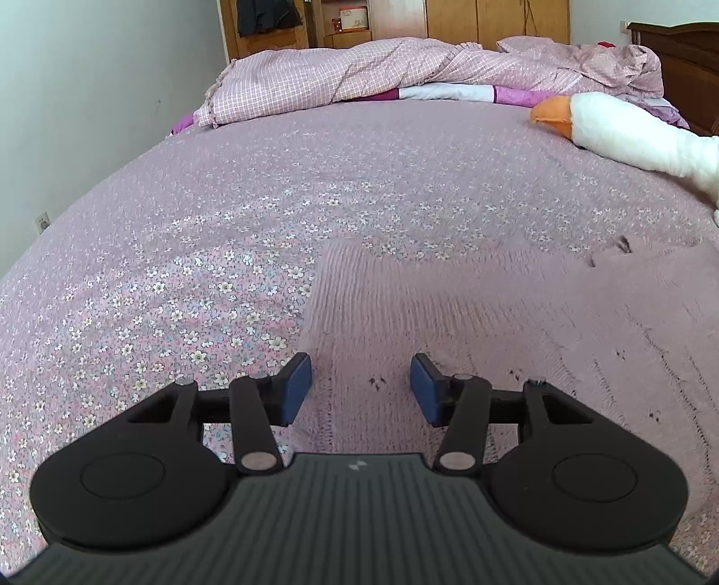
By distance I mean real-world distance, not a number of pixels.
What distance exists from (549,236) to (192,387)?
13.03 inches

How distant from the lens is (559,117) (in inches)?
20.72

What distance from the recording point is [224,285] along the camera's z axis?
0.281m

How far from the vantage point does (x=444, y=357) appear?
17.8 cm

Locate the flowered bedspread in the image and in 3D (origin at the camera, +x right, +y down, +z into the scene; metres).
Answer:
(179,269), at (-0.176, -0.013, 0.299)

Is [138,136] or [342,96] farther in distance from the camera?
[138,136]

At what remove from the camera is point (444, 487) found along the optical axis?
5.4cm

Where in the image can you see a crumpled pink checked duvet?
[337, 76]

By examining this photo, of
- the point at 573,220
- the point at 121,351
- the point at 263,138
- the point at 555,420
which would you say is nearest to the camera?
the point at 555,420

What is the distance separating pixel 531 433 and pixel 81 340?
1.168ft

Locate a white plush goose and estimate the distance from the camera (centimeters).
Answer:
(629, 134), 41.5 centimeters

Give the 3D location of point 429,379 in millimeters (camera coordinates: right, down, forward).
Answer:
(26, 35, 119)

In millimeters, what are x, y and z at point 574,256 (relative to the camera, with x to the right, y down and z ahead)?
(186, -23, 248)

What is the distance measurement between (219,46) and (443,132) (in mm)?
3389

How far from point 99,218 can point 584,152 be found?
896mm

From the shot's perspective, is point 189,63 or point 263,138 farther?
point 189,63

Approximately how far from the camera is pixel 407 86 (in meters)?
0.912

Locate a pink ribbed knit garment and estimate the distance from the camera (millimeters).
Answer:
(472,315), 201 millimeters

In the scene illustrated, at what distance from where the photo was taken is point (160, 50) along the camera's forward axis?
184.2 cm

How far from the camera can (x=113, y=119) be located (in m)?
1.586

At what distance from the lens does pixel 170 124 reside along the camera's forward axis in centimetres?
217.8
